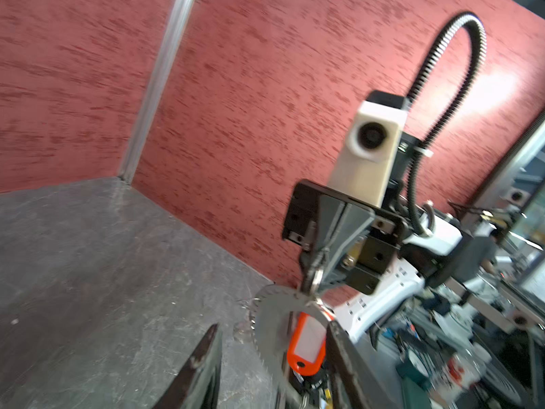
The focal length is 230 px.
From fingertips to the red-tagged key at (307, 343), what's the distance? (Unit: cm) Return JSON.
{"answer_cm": 6.4}

